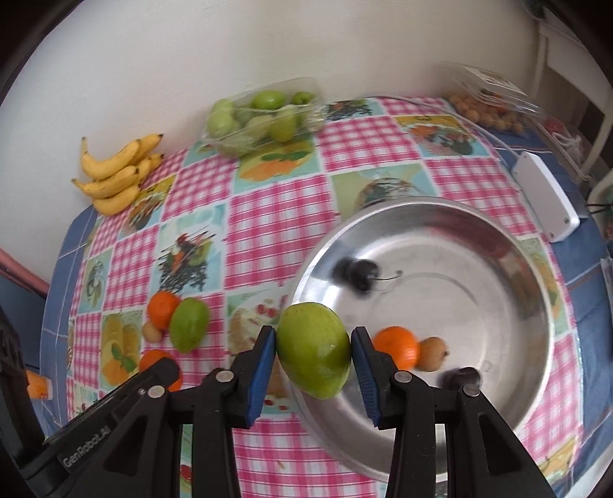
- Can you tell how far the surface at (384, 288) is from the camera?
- Roughly 19.6 cm from the viewpoint.
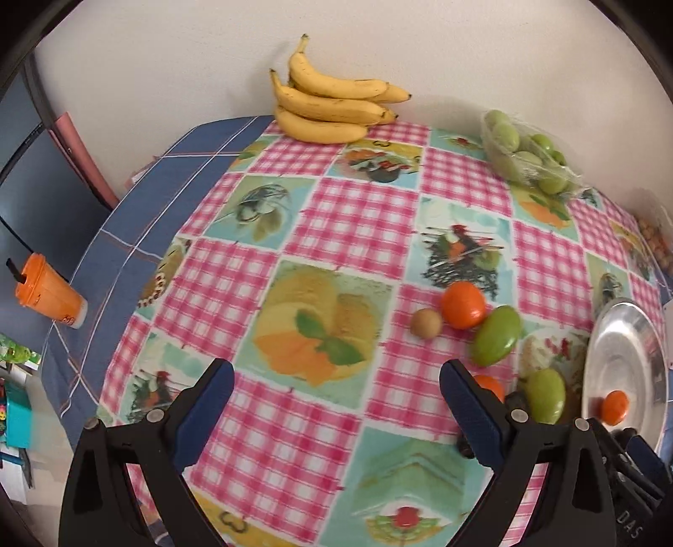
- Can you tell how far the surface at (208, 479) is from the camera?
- Roughly 15.9 cm from the viewpoint.
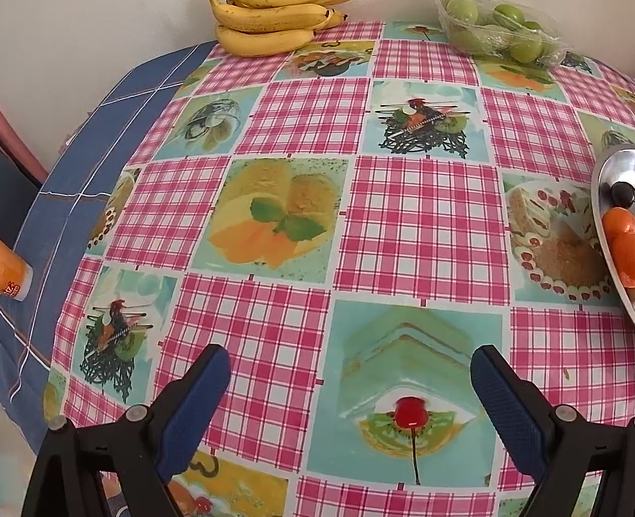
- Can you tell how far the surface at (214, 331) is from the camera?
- Roughly 21.3 cm from the viewpoint.
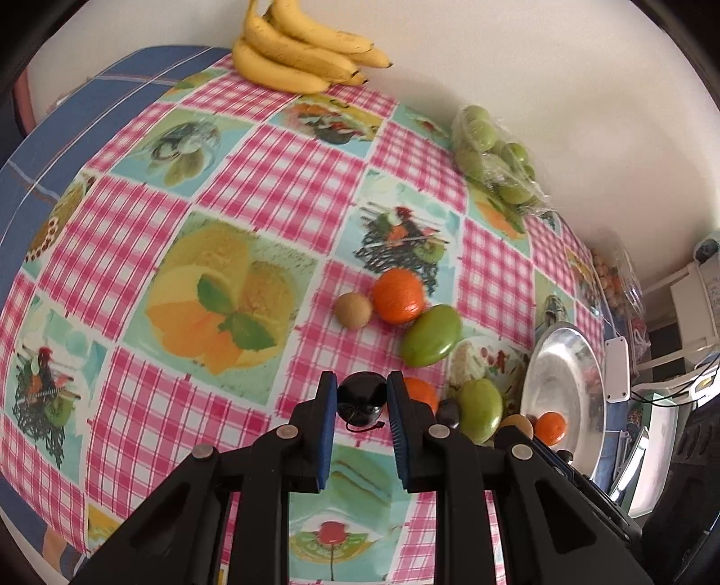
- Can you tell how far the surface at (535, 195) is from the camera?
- Roughly 30.5 cm from the viewpoint.
